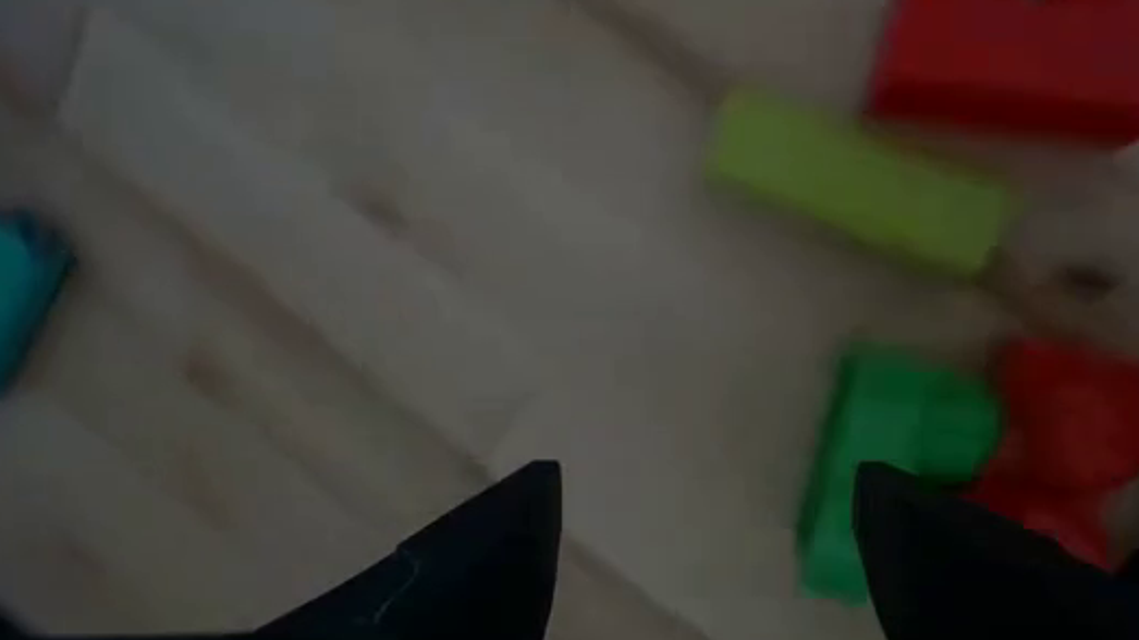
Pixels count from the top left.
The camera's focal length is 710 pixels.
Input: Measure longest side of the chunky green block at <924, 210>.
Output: It's about 7.5 cm long.
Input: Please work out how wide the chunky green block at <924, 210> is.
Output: Around 2.2 cm, I'd say.
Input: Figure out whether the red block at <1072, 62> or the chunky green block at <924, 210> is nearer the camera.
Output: That would be the red block.
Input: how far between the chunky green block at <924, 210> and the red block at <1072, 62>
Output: They're about 4.2 cm apart.
